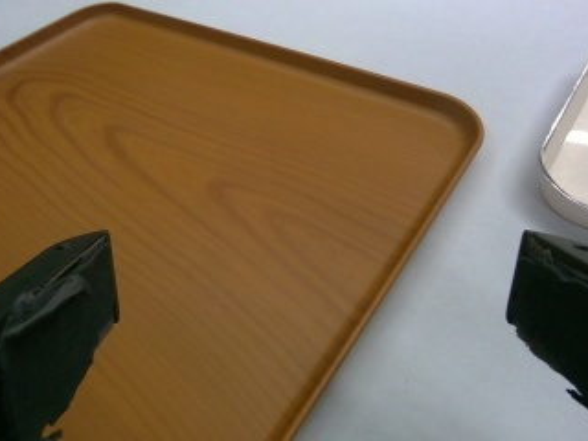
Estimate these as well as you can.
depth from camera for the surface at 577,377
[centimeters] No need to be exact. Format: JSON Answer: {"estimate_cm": 7}
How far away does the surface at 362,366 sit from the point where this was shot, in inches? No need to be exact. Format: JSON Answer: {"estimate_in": 6}
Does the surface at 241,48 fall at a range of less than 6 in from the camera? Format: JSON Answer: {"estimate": false}
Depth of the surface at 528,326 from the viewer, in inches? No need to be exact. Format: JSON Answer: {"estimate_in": 3}
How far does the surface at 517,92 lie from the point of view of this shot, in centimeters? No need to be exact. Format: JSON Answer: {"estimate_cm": 26}
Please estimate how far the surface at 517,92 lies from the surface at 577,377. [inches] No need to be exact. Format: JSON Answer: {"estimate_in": 9}
